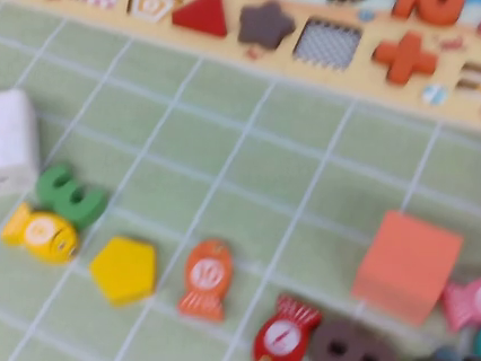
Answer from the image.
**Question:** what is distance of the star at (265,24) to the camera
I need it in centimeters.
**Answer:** approximately 41.4 cm

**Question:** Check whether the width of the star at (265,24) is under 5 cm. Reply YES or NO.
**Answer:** YES

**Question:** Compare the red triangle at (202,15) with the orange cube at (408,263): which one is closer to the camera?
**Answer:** the orange cube

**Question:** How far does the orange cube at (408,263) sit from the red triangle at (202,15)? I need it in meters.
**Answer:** approximately 0.209 m

